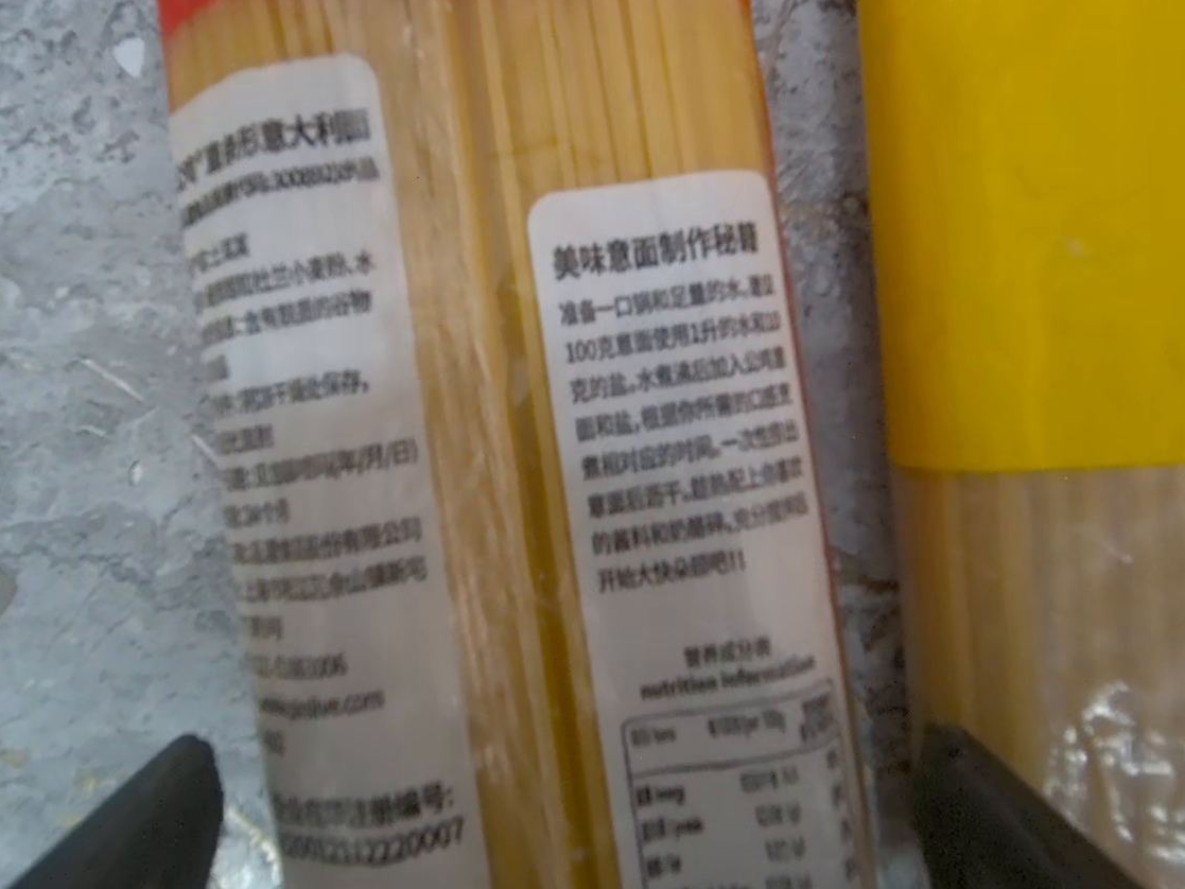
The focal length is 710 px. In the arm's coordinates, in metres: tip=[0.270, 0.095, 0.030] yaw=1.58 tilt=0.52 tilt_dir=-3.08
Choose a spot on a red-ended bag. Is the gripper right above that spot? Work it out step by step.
Red-ended bag: at (505, 404)
Spot straight below the gripper: (549, 773)
Gap right in the image ~ -0.006 m
Gap up in the image ~ 0.046 m
Image right, in the arm's axes = (cos(yaw), sin(yaw)) = (cos(1.58), sin(1.58)) = (-0.009, 1.000)
Image up, in the arm's axes = (-sin(yaw), cos(yaw)) = (-1.000, -0.009)
Move = gap right * image right + gap up * image up = -0.006 * (-0.009, 1.000) + 0.046 * (-1.000, -0.009) = (-0.046, -0.006) m
Target = tip + move = (0.270, 0.095) + (-0.046, -0.006) = (0.224, 0.089) m
Length of the move = sqrt((-0.046)**2 + (-0.006)**2) = 0.046 m
Lined up (within 0.02 m)? 0.046 >= 0.02, so no
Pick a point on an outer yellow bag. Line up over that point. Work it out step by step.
Outer yellow bag: at (1177, 185)
Spot straight below the gripper: (549, 773)
Gap right in the image ~ 0.079 m
Gap up in the image ~ 0.072 m
Image right, in the arm's axes = (cos(yaw), sin(yaw)) = (cos(1.58), sin(1.58)) = (-0.009, 1.000)
Image up, in the arm's axes = (-sin(yaw), cos(yaw)) = (-1.000, -0.009)
Move = gap right * image right + gap up * image up = 0.079 * (-0.009, 1.000) + 0.072 * (-1.000, -0.009) = (-0.073, 0.078) m
Target = tip + move = (0.270, 0.095) + (-0.073, 0.078) = (0.197, 0.173) m
Length of the move = sqrt((-0.073)**2 + 0.078**2) = 0.107 m
Lined up before moving (within 0.02 m)? 0.107 >= 0.02, so no
